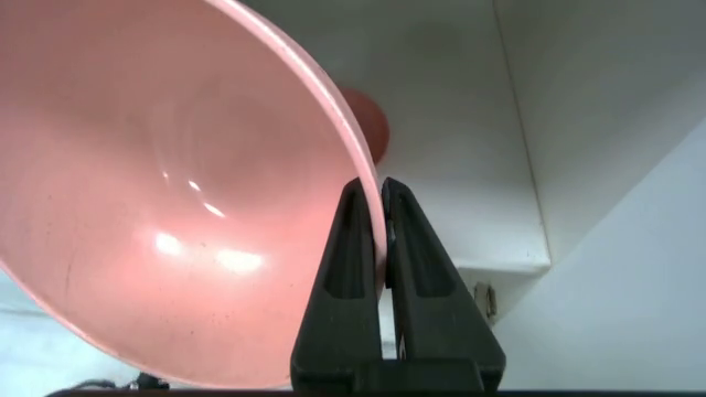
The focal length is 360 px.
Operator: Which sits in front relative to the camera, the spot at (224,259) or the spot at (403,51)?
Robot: The spot at (224,259), by the look of it.
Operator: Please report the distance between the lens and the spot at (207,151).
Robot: About 15.4 centimetres.
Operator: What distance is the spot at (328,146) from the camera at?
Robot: Looks like 13.3 centimetres.
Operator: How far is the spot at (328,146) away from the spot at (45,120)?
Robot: About 10.4 centimetres apart.
